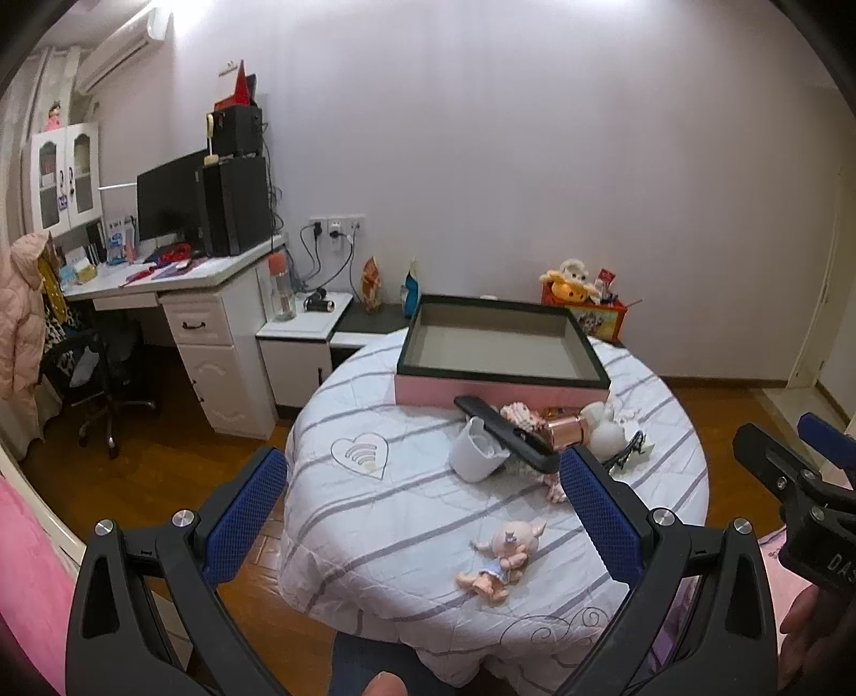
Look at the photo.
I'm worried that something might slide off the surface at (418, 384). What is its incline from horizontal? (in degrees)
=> Approx. 84°.
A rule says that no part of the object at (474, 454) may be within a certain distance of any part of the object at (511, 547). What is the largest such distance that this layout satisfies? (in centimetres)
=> Approx. 7.2 centimetres.
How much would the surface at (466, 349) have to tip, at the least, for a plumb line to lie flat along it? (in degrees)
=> Approx. 89°.
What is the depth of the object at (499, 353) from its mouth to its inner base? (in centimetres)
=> Approx. 5.3 centimetres.
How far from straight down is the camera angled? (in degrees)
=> Approx. 59°.
